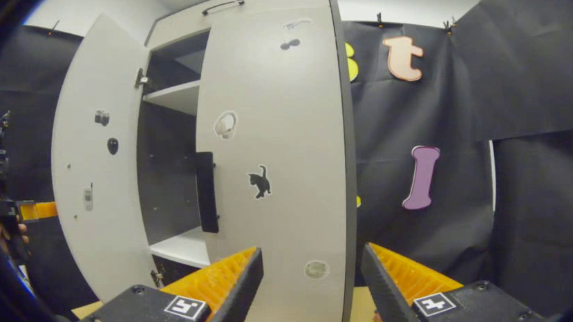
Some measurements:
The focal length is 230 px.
Operator: Say how far the cabinet at pixel [250, 136] is from point [233, 165]. No need to be exact.
Robot: Roughly 3 inches
Operator: Say how far point [426, 142] is from point [268, 39]. No need to be exact.
Robot: Roughly 29 inches
Operator: Say how far point [214, 155] is from point [222, 42]. No need to be exact.
Robot: Roughly 11 inches
Operator: Say how far point [211, 296] is from point [259, 16]. No need to be exact.
Robot: Roughly 21 inches
